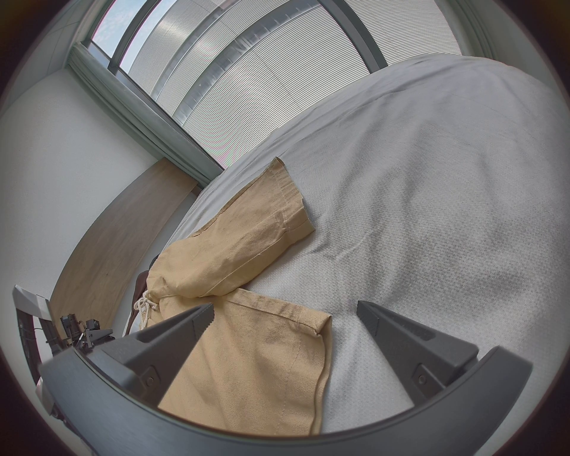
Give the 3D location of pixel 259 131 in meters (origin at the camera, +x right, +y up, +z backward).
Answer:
(-0.179, 0.701, -1.004)

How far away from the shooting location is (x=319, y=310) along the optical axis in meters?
0.091

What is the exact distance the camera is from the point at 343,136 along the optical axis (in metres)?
0.222

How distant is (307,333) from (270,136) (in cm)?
98.3

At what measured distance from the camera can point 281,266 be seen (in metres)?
0.135

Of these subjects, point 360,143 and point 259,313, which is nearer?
point 259,313

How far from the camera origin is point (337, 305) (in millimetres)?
86

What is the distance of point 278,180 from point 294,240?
0.156 meters

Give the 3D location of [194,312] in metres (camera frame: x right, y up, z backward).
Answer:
(-0.051, -0.047, -0.072)

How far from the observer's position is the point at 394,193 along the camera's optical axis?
0.339 feet

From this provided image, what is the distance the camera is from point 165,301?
0.210 meters

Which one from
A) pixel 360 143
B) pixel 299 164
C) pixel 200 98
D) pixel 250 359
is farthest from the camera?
pixel 200 98

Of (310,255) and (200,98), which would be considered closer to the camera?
(310,255)

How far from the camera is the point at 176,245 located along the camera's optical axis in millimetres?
376

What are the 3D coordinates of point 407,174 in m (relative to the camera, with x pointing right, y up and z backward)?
(0.103, 0.045, -0.104)

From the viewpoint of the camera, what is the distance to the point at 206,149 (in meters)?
1.117

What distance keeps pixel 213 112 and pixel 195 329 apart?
4.308ft

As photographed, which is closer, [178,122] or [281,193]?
[281,193]

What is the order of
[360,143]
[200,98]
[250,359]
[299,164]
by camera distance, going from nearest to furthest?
[250,359] → [360,143] → [299,164] → [200,98]

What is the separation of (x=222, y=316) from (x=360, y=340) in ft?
0.419

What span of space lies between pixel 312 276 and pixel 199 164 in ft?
4.446

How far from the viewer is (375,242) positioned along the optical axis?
93mm
